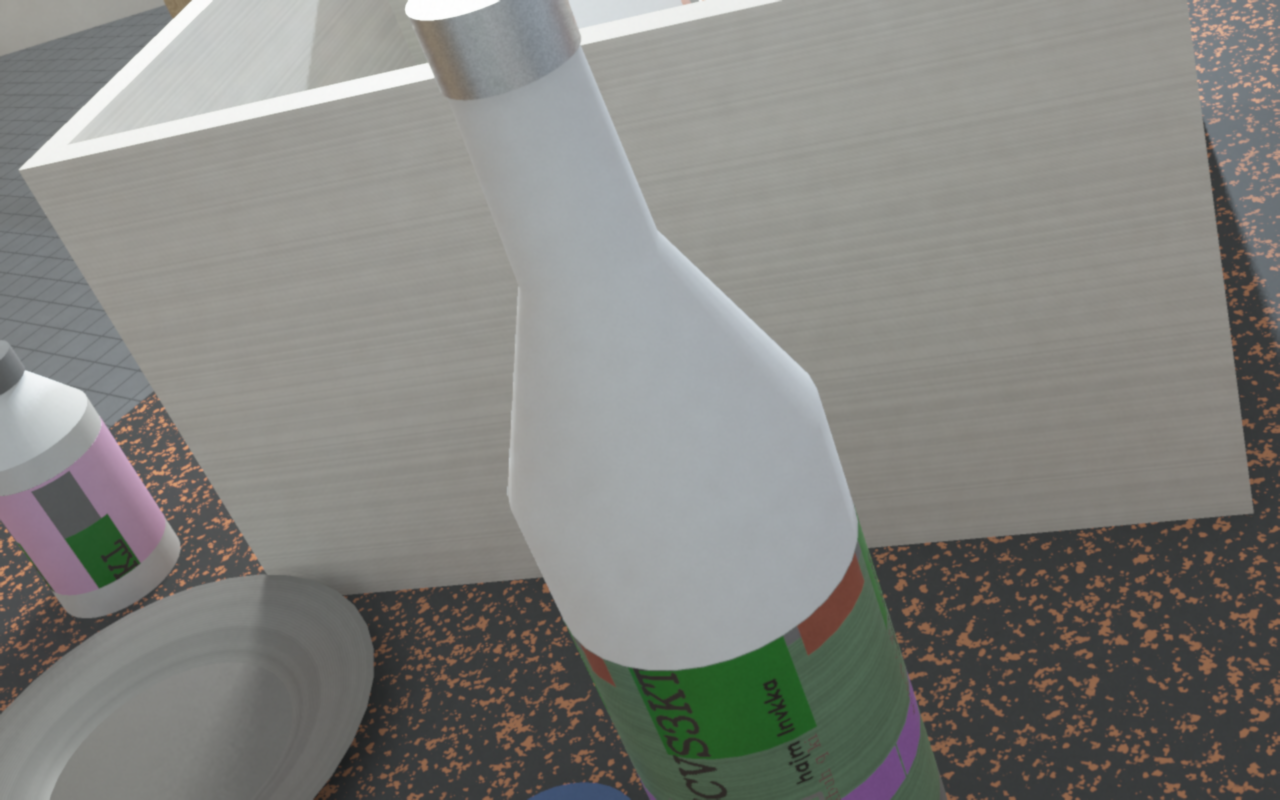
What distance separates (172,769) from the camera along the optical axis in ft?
1.996

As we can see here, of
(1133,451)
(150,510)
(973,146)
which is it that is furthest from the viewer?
(150,510)

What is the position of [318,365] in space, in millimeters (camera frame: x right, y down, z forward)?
(-122, -13, 591)

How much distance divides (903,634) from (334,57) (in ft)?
1.325

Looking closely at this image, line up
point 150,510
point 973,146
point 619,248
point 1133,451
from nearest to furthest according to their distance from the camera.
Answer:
point 619,248, point 973,146, point 1133,451, point 150,510

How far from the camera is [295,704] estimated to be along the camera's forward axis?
615 mm

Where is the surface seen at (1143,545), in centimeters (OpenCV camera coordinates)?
(17.7, 5.1, 54.4)

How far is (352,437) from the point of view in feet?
2.004

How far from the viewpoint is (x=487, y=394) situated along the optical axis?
0.582 meters

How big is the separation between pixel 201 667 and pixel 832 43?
37.9cm

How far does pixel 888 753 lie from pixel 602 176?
0.550 ft

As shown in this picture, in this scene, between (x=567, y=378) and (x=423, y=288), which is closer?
(x=567, y=378)

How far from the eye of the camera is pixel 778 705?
358 mm

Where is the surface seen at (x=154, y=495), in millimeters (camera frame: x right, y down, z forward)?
(-247, 49, 791)

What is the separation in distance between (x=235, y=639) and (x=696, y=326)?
0.395m

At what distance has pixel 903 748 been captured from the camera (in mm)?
391

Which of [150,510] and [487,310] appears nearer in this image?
[487,310]

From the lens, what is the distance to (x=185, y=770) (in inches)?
23.83

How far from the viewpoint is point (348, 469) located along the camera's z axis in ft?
2.042

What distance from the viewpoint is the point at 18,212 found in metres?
3.067

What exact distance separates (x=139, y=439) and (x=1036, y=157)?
1.800 ft

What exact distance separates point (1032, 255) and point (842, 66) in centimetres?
8.8
